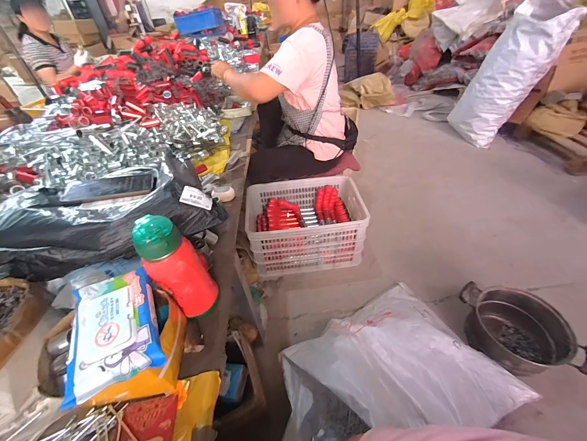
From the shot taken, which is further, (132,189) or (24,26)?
(24,26)

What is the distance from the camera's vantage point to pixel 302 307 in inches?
46.57

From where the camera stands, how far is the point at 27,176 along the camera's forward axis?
820mm

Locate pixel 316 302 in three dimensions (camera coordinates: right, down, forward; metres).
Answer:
(0.103, 0.365, 1.193)

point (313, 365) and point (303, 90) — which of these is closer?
point (313, 365)

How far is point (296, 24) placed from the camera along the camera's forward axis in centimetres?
111.4

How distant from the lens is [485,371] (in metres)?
0.831

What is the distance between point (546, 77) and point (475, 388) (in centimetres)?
242.3

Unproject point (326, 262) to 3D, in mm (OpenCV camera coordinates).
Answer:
(155, 200, 1262)

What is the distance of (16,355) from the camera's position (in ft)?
1.349

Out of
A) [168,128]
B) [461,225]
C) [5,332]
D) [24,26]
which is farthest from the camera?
[24,26]

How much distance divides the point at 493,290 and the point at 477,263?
29.4cm

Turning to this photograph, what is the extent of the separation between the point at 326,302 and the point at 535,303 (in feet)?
2.523

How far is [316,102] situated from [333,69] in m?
0.164

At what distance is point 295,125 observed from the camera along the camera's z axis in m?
1.300

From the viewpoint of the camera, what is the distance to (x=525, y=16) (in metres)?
1.840

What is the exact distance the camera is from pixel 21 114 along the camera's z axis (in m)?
1.295

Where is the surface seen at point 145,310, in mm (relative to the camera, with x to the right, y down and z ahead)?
(-212, 128, 383)

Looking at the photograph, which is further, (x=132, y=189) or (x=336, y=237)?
(x=336, y=237)

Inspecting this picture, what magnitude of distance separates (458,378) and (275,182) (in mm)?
1062

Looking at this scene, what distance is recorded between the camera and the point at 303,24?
43.51 inches

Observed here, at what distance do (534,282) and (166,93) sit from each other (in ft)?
6.143

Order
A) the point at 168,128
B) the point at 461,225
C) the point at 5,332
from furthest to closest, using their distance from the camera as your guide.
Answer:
the point at 461,225
the point at 168,128
the point at 5,332
